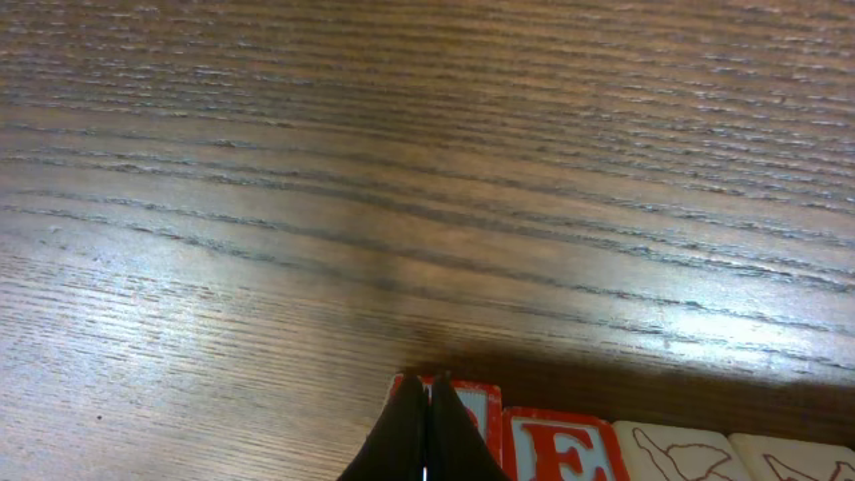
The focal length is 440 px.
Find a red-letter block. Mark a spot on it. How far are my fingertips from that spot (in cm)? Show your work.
Where the fingertips would meet: at (422, 398), depth ≈ 9.5 cm
Red-letter block: at (559, 448), depth ≈ 10.6 cm
Forward = object depth - fingertip depth = 10.6 - 9.5 = 1.1 cm
Right of the fingertips ≈ 3.3 cm
Down from the fingertips ≈ 1.7 cm
Straight-line distance = √(forward² + right² + down²) = √(1.1² + 3.3² + 1.7²) = 3.9 cm
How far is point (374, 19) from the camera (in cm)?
8.9
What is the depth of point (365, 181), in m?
0.102
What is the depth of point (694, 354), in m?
0.107
